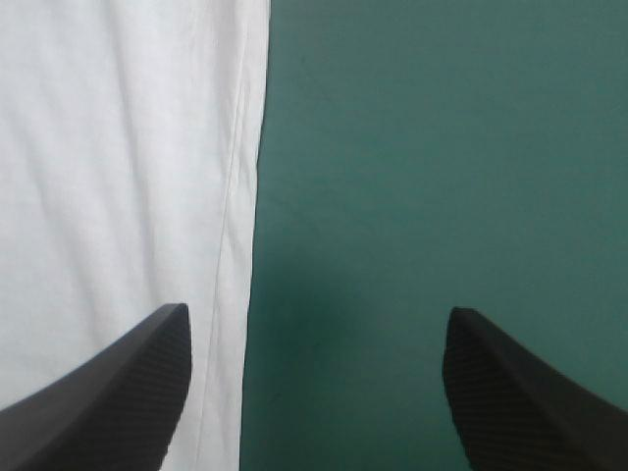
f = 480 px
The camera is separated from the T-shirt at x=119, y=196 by 25.9 centimeters.
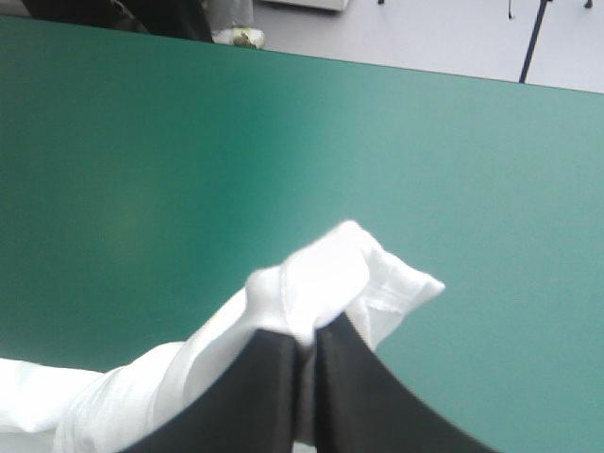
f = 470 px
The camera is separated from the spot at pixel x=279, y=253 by 49.9 centimeters.
